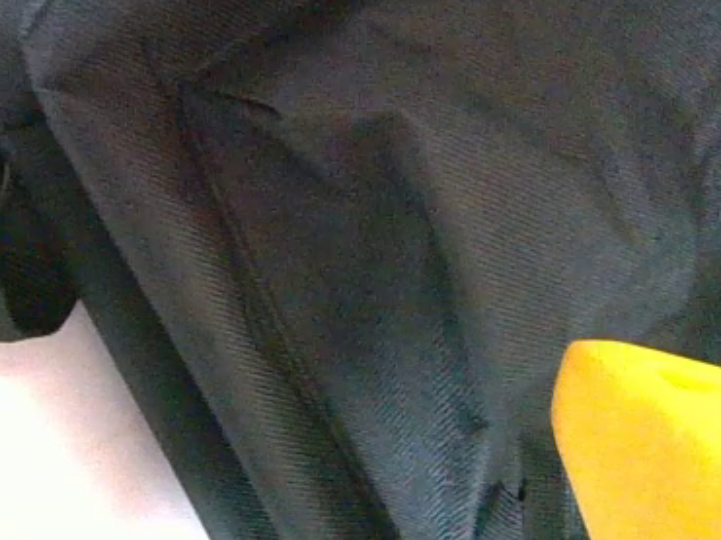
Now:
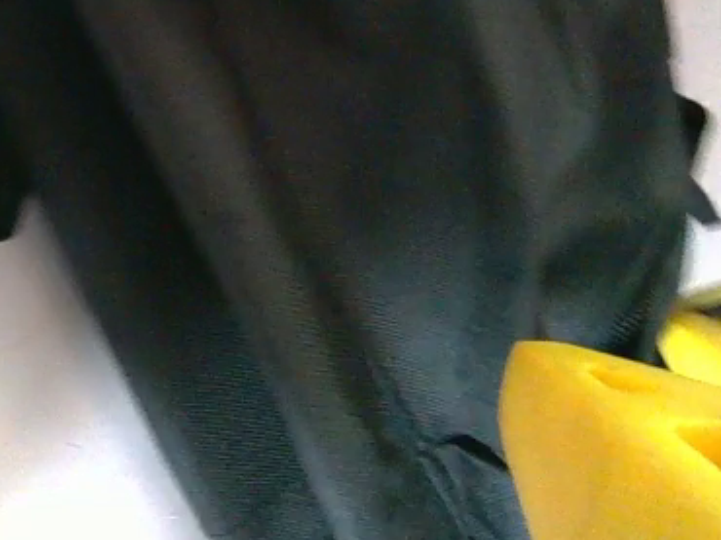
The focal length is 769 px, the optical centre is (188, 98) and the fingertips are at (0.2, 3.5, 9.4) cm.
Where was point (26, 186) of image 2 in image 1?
[75, 290]
